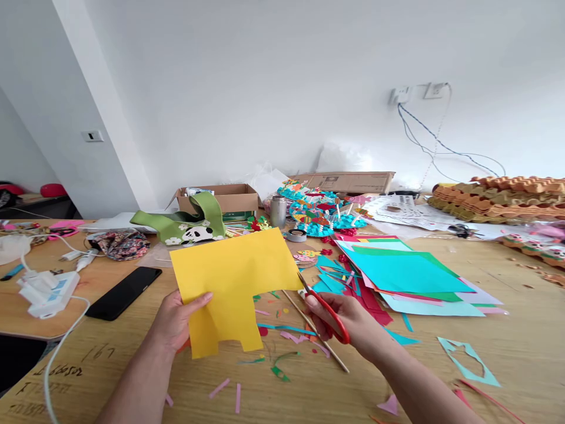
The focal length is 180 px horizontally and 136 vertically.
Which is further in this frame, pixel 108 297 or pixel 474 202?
pixel 474 202

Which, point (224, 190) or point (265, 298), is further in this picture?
point (224, 190)

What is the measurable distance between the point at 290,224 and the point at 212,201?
1.354ft

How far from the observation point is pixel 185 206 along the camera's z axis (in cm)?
65.9

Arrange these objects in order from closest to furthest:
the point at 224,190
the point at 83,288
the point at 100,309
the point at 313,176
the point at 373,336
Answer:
1. the point at 373,336
2. the point at 100,309
3. the point at 83,288
4. the point at 224,190
5. the point at 313,176

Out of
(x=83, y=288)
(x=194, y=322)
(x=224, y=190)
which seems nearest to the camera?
(x=194, y=322)

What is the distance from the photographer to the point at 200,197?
46.8 cm

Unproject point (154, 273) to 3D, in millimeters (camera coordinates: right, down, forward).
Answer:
(-354, 224, 448)

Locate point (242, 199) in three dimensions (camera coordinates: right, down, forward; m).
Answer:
(-0.168, -0.071, 0.738)

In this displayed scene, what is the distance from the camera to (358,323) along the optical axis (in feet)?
0.847

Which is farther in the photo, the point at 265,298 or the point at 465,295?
the point at 465,295

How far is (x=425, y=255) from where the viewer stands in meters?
0.641

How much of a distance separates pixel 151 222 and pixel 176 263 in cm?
25.0

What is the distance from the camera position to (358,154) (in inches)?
40.71

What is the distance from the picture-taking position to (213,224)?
57.8 centimetres

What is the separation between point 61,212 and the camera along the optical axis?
1198mm

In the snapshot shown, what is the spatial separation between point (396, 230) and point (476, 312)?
398mm

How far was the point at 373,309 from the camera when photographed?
0.434m

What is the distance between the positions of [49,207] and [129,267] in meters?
1.602

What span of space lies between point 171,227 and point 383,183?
911 mm

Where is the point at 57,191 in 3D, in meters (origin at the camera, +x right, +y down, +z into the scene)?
(-1.717, -0.210, 1.081)

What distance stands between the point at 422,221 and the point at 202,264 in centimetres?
94.1

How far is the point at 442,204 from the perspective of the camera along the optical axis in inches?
42.71
